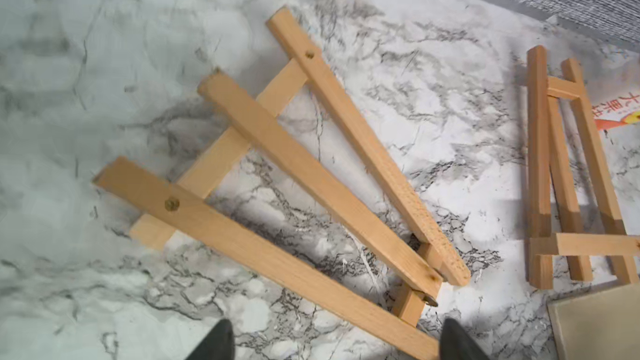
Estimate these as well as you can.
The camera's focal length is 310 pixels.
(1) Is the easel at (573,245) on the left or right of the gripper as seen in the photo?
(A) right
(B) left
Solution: A
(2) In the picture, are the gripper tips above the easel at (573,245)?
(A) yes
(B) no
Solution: B
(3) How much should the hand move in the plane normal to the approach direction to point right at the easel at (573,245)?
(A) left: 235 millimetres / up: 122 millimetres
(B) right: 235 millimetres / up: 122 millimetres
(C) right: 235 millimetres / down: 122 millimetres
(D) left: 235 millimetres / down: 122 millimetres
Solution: C
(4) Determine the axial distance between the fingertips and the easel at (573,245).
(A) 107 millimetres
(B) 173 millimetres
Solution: B
